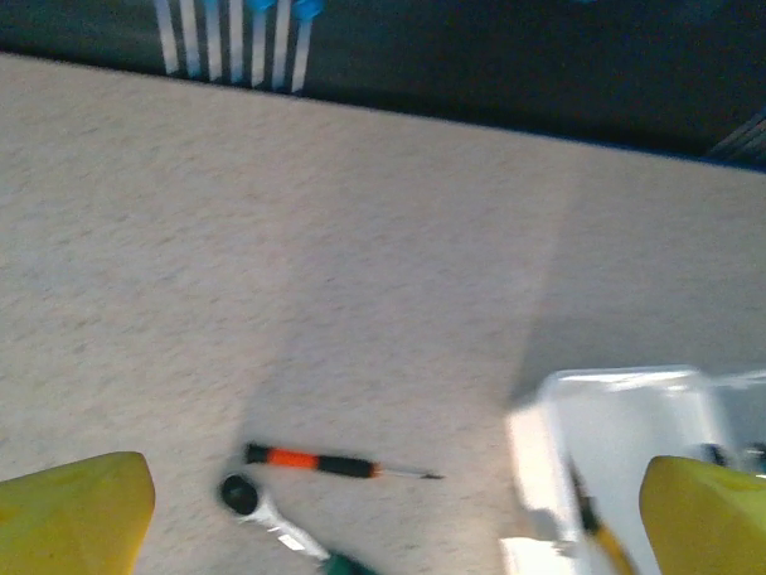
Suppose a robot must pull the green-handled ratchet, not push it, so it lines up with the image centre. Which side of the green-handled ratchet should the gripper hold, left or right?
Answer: right
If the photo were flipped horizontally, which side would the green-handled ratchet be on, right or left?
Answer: right
